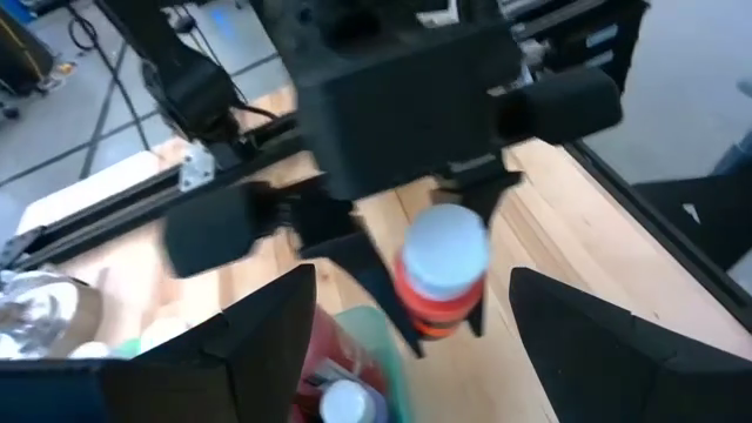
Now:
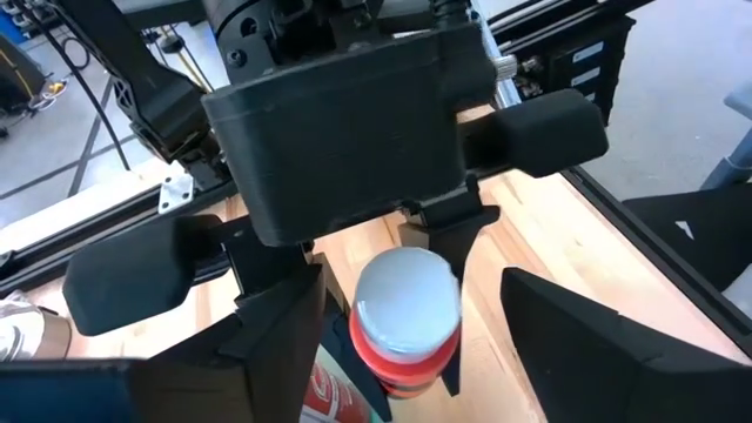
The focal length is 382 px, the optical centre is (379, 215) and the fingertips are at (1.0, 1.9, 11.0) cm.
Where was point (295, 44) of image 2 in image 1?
[346, 31]
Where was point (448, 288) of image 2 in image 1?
[477, 237]
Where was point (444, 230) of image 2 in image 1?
[473, 192]
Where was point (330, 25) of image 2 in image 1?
[378, 13]
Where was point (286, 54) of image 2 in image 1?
[338, 40]
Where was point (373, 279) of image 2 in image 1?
[417, 228]
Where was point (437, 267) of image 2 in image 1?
[470, 219]
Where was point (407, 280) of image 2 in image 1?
[444, 230]
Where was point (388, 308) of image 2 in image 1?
[428, 252]
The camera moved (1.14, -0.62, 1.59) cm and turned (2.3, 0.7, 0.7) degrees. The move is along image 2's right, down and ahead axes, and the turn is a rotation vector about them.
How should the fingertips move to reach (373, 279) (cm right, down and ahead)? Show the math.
Match in image 1: (417, 228)
Lens distortion: small
Without the rotation = (417, 228) rotated by (-2.3, -0.7, -0.7) degrees = (413, 243)
Disparity in x = 413 - 373 = 40 px
Pixels from centre = 413 - 379 = 34 px
Depth = (focal length × move right - pixels from centre × move ahead) / disparity = (382 × 1.14 - 34 × 1.59) / 40 = (435.48 - 54.06) / 40 = 381.42 / 40 = 9.5 cm
Right of the camera = (x - centre x) × depth / focal length = (373 - 379) × 9.5 / 382 = -0.1 cm
Down from the camera = (y - centre y) × depth / focal length = (279 - 215) × 9.5 / 382 = 1.6 cm
From the fingertips = (right, down, depth) - fingertips = (-0.1, 1.6, 9.5) - (1.0, 1.9, 11.0) = (-1.1, -0.3, -1.5) cm
Between the fingers? yes
